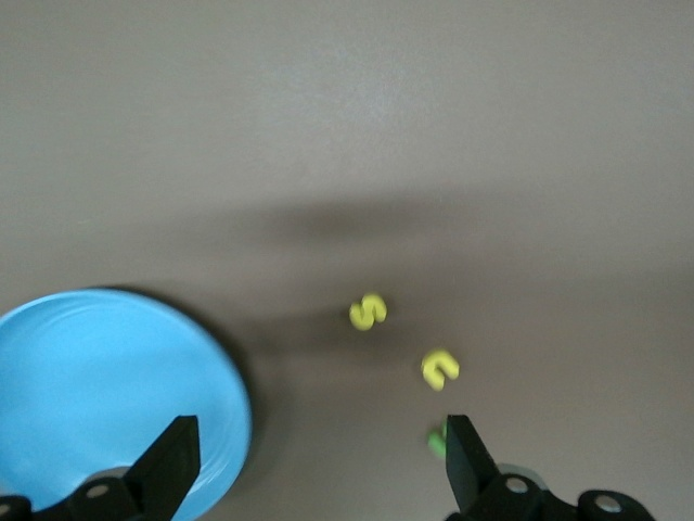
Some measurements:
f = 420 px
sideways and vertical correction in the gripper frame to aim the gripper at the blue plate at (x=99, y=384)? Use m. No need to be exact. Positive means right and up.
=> (-0.18, -0.04)
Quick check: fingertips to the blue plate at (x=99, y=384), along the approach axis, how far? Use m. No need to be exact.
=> 0.14
